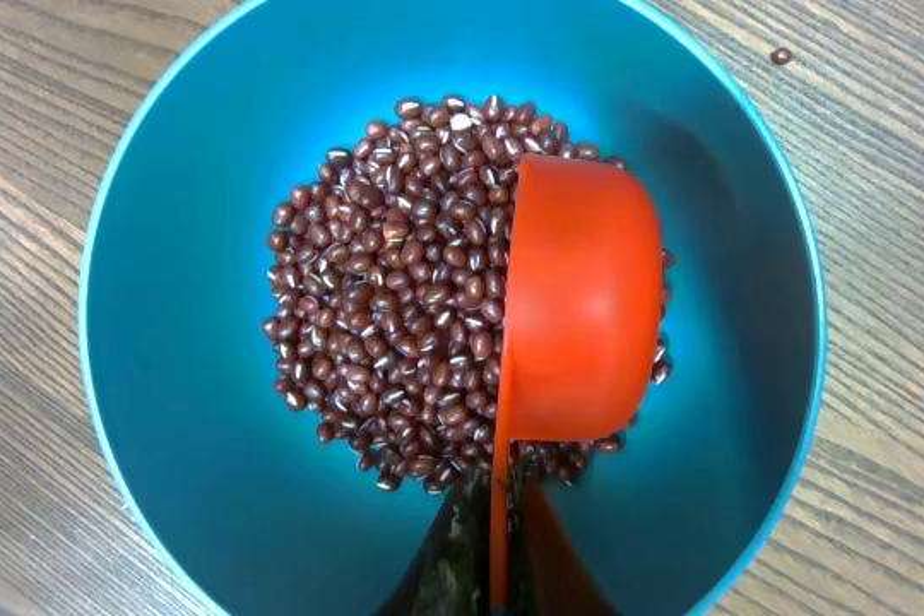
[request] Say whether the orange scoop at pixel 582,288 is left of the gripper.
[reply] No.
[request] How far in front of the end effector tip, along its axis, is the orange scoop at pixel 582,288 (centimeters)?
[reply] 1.8 cm.
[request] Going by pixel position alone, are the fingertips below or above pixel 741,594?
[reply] Above.
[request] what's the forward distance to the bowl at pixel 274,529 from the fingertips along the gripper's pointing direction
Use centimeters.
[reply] 4.2 cm.
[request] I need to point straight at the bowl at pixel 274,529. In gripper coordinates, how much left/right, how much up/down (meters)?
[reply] Left by 0.067 m, down by 0.050 m.
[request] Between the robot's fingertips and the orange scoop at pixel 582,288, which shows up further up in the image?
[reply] The orange scoop at pixel 582,288.
